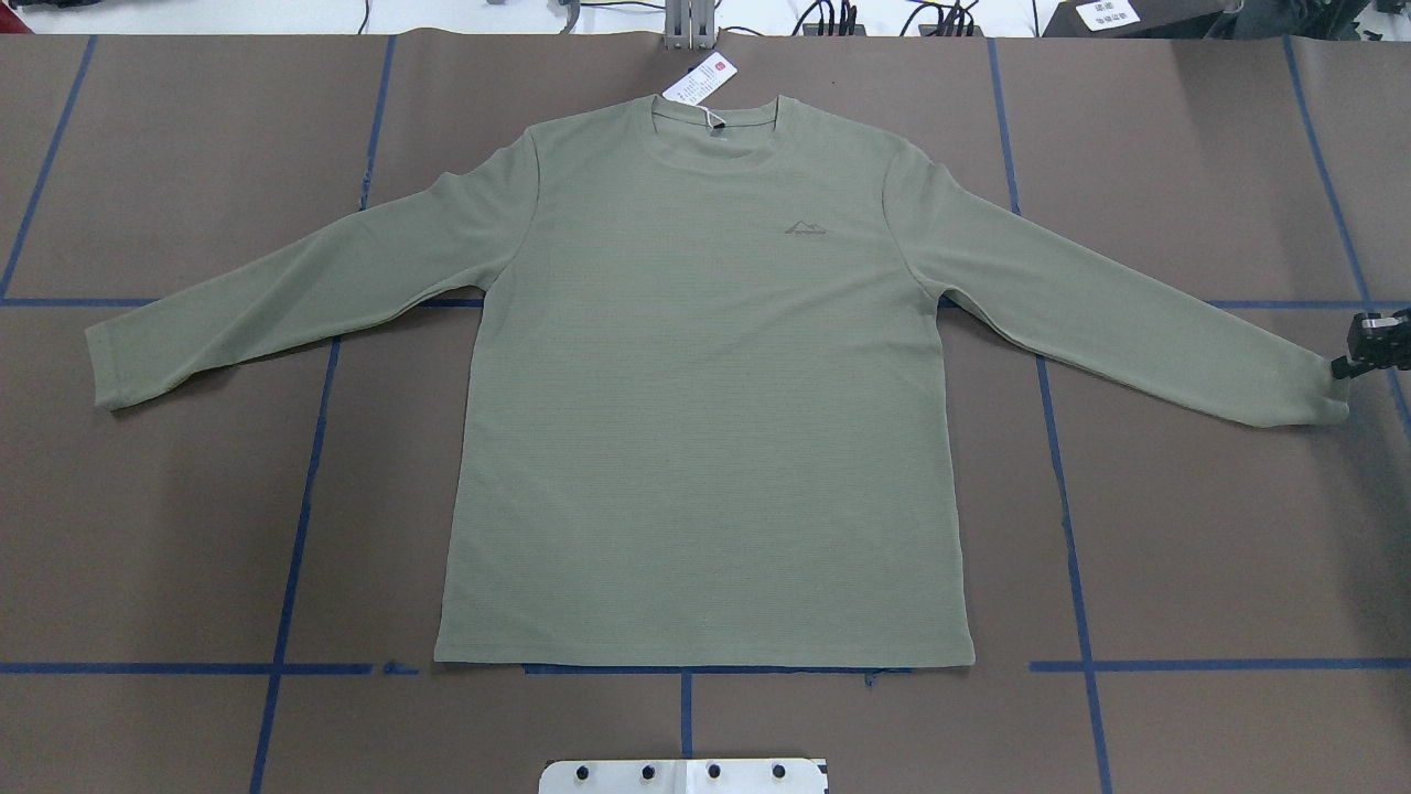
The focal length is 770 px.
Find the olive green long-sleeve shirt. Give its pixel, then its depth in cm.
(704, 420), 85.0 cm
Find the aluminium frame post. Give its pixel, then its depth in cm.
(689, 23), 99.0 cm
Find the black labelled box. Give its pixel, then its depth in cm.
(1069, 19), 111.2 cm
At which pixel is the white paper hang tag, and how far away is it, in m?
(709, 74), 1.019 m
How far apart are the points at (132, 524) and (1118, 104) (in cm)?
126.0
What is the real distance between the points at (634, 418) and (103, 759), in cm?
58.9
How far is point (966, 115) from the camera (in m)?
1.00
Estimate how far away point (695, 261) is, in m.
0.91
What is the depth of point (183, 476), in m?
0.82
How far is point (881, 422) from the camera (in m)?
0.85
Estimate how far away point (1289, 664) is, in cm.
76.7
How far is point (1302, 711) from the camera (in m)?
0.76
